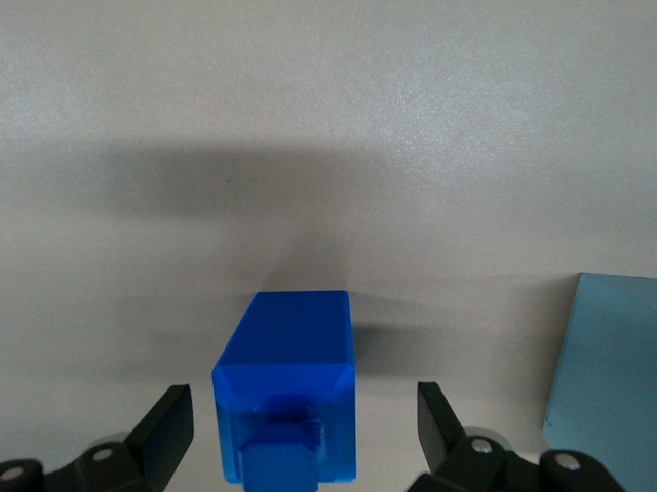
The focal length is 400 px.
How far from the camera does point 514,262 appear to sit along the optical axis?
0.612 feet

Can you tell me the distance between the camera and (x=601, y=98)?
0.169 metres

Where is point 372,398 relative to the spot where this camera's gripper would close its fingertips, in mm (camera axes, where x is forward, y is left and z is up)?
(50, -30, -25)

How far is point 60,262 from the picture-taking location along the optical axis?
188mm

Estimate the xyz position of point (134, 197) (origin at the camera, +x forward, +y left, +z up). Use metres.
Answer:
(0.180, 0.091, 0.023)

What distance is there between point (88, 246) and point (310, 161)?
0.113 metres

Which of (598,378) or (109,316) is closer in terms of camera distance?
(598,378)

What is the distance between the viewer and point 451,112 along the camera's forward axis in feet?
0.560

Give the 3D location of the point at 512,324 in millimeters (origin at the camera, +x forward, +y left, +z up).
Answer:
(194, -89, -38)

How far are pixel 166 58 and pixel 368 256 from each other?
12.3cm

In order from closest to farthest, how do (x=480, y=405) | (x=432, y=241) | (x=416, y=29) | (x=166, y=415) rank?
(x=166, y=415), (x=416, y=29), (x=432, y=241), (x=480, y=405)

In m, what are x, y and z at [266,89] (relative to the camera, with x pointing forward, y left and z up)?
(0.169, 0.029, 0.067)

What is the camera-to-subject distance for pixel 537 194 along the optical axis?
179mm

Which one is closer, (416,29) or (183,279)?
(416,29)

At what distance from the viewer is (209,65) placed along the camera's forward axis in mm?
167

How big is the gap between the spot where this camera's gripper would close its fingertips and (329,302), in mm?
36

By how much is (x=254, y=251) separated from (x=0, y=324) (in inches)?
5.29

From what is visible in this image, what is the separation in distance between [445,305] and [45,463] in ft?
0.761

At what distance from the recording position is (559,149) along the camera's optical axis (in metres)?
0.174

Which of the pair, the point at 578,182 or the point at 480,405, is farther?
the point at 480,405

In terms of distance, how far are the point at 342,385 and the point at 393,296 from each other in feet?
0.245

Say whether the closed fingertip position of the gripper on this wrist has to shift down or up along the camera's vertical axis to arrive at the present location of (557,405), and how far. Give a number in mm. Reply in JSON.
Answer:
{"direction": "down", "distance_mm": 25}

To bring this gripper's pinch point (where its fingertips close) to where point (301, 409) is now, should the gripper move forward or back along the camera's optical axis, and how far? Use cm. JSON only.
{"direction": "back", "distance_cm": 3.1}

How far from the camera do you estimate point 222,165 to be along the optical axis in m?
0.177

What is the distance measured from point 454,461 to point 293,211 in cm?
12.2

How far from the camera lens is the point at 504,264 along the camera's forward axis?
18.7 centimetres

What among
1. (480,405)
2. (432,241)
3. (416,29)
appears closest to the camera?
(416,29)
